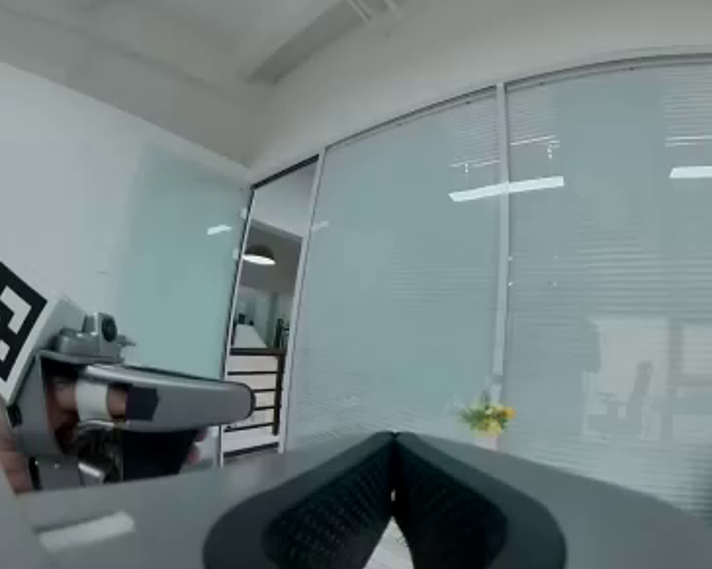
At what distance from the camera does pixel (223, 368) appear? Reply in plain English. The depth is 2.31 metres.
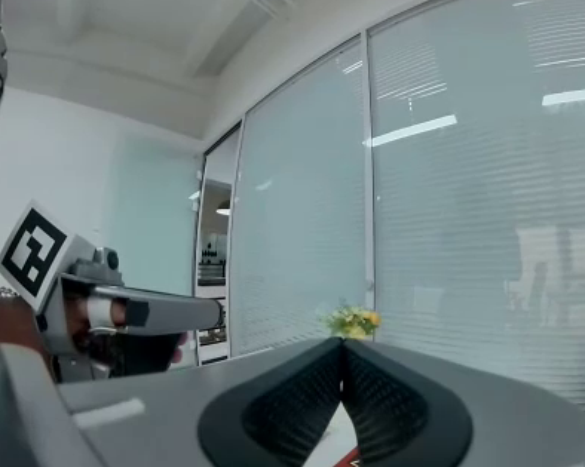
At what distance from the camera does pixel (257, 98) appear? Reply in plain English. The depth is 1.52 metres.
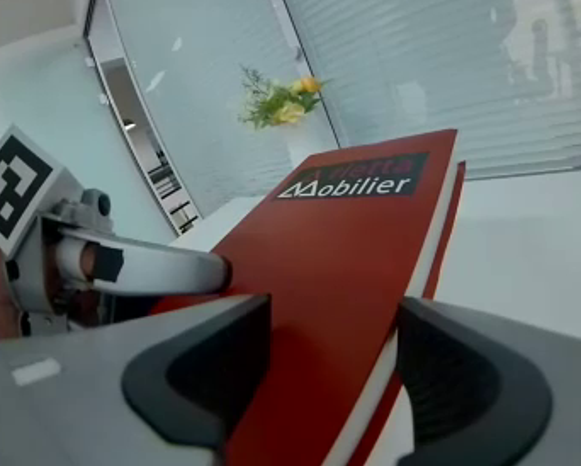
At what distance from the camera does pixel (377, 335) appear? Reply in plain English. The depth is 0.11 metres.
